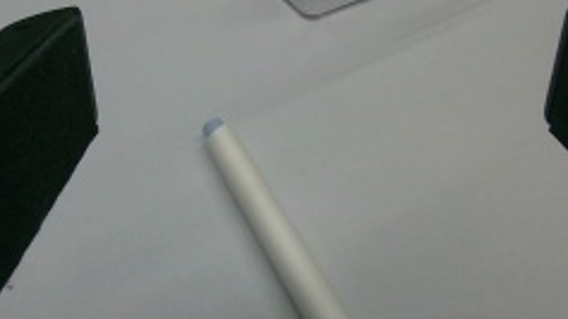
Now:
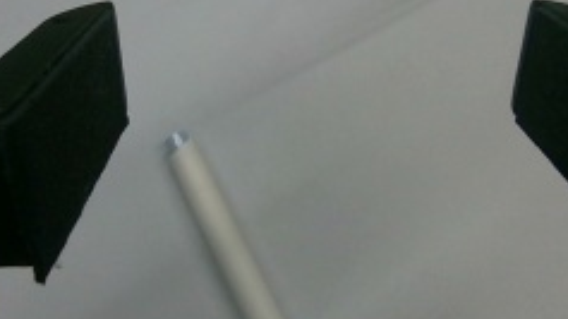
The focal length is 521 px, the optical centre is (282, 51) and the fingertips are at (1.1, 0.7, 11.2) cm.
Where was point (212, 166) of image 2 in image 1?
[246, 149]
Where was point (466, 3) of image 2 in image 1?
[482, 31]
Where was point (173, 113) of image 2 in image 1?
[209, 115]
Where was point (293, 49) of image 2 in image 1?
[322, 65]
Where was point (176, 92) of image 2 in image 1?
[212, 96]
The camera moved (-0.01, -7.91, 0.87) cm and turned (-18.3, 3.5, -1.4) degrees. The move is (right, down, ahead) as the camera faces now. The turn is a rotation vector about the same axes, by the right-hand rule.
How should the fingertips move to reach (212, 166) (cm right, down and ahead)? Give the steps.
Match in image 1: (246, 149)
Lens distortion: small
Without the rotation = (246, 149) rotated by (18.3, -3.5, 1.4) degrees = (214, -20)
Parallax in y = -20 − 166 = -186 px
Pixels from centre = -20 − 51 = -71 px
Depth = (focal length × move down − pixels from centre × move ahead) ÷ parallax = (521 × (-7.91) − (-71) × 0.87) ÷ (-186) = (-4121.11 − (-61.77)) ÷ (-186) = -4059.34 ÷ (-186) = 21.8 cm
Right of the camera = (x − centre x) × depth ÷ focal length = (212 − 282) × 21.8 ÷ 521 = -2.9 cm
Down from the camera = (y − centre y) × depth ÷ focal length = (166 − 51) × 21.8 ÷ 521 = 4.8 cm
Offset = (right, down, depth) − fingertips = (-2.9, 4.8, 21.8) − (1.1, 0.7, 11.2) = (-4.0, 4.1, 10.6) cm
Would the fingertips close on that exact spot? no
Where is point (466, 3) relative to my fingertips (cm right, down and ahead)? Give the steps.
Match in image 1: (482, 31)
Lens distortion: small
Without the rotation = (482, 31) rotated by (18.3, -3.5, 1.4) degrees = (460, -136)
Parallax in y = -136 − 3 = -139 px
Pixels from centre = -136 − 51 = -187 px
Depth = (focal length × move down − pixels from centre × move ahead) ÷ parallax = (521 × (-7.91) − (-187) × 0.87) ÷ (-139) = (-4121.11 − (-162.69)) ÷ (-139) = -3958.42 ÷ (-139) = 28.5 cm
Right of the camera = (x − centre x) × depth ÷ focal length = (466 − 282) × 28.5 ÷ 521 = 10.1 cm
Down from the camera = (y − centre y) × depth ÷ focal length = (3 − 51) × 28.5 ÷ 521 = -2.6 cm
Offset = (right, down, depth) − fingertips = (10.1, -2.6, 28.5) − (1.1, 0.7, 11.2) = (9.0, -3.3, 17.3) cm
Would the fingertips close on that exact spot? no
